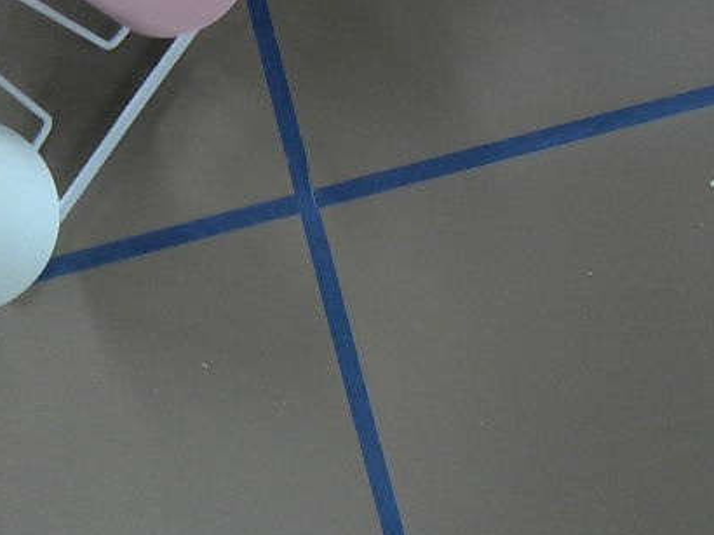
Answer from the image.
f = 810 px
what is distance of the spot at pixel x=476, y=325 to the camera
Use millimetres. 394
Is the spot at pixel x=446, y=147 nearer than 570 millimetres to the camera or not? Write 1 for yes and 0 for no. 1
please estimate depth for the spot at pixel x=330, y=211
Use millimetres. 394
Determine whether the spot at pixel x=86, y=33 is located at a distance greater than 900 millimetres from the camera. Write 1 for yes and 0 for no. 0
